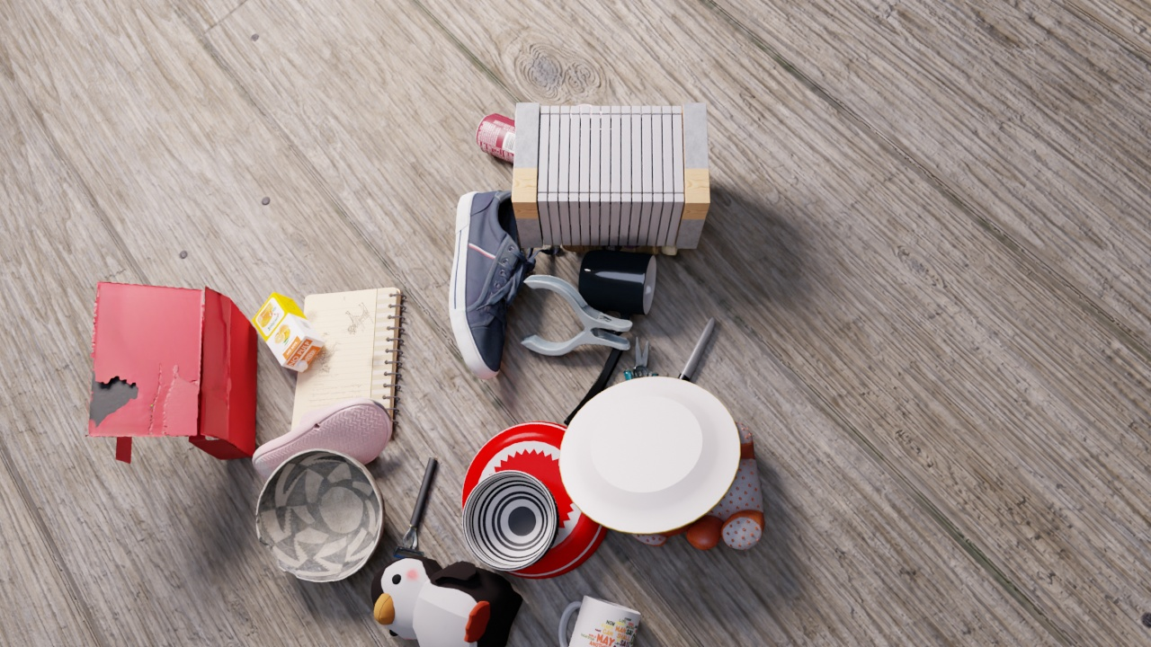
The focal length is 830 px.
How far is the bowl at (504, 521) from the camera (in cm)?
103.6
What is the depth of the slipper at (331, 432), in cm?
117.1
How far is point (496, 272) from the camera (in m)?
1.127
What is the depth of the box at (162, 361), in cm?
112.3
